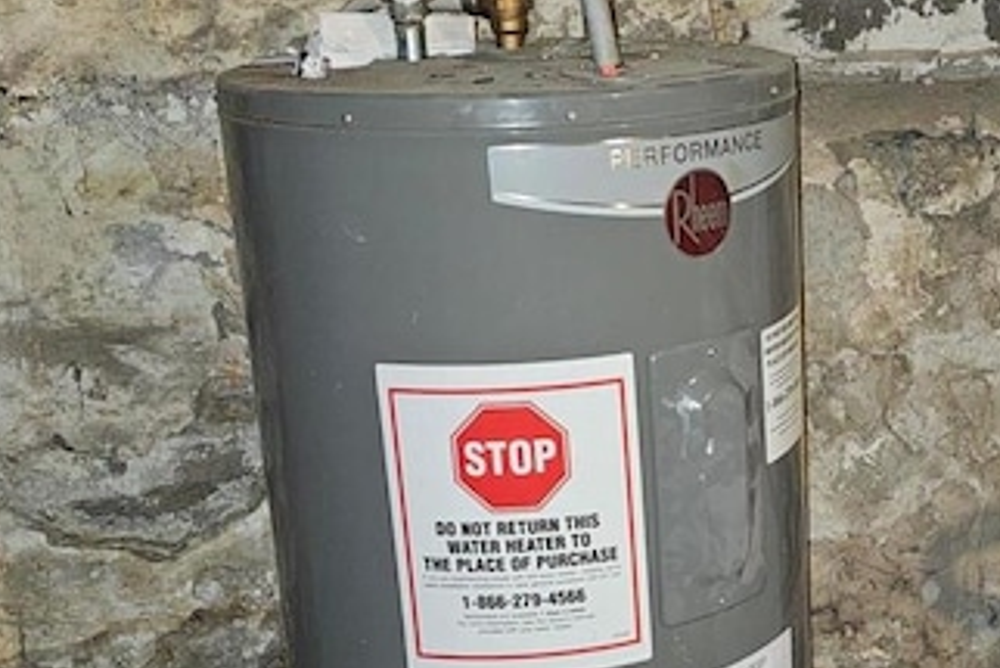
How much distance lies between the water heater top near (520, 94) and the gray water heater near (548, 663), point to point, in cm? Somewhere around 48.0 cm.
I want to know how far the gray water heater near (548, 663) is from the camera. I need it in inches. 85.2 in.
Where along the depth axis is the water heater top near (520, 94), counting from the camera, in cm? Close to 204.0 cm.
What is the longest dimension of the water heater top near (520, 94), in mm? Roughly 464 mm.
